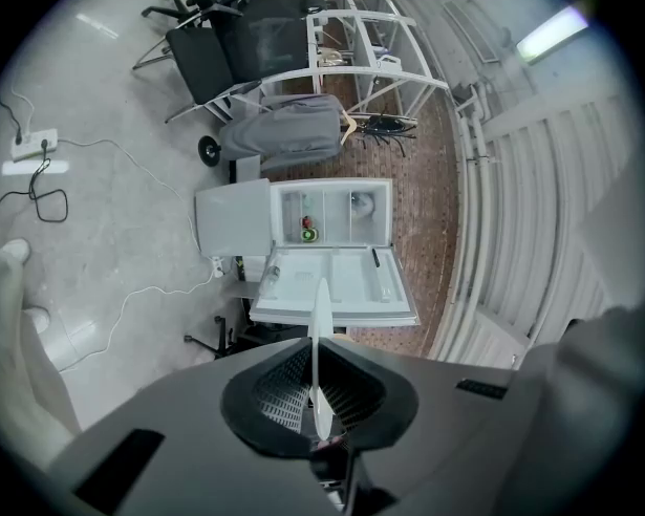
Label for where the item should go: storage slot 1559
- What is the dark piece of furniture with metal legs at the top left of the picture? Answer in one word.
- Chair
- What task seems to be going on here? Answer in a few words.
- Opening or closing a fridge
- Am I right that the spot at pixel (257, 163) is closer to the camera than the spot at pixel (213, 175), or not? (Y/N)
- N
- Tell me the distance between the camera and the spot at pixel (461, 249).
- around 1.41 m
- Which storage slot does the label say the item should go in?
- Storage slot 1559
- How far back from the lens is the fridge at (324, 217)?
- around 1.45 m
- Can you tell if the spot at pixel (206, 272) is closer to the camera than the spot at pixel (299, 186)? (Y/N)
- N
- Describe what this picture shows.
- A gripper is in front of a small white fridge with its doors open, with chairs, a grey garment on a hanger and a white power strip on the floor around it.
